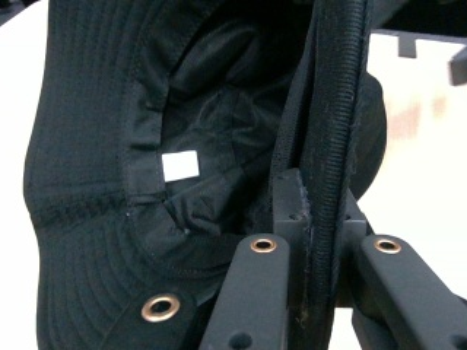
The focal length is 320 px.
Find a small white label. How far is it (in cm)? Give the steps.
Pixel: (180, 166)
Edge pixels: (164, 168), (197, 164)
Size in the image = √((197 - 164)² + (168 - 164)²) = 33 px
Physical size ≈ 2.7 cm
Distance = focal length · physical size / size in the image = 320 · 2.7 / 33 = 26.2 cm
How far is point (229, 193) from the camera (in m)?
0.253
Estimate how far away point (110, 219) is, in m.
0.225
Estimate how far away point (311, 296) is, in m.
0.079
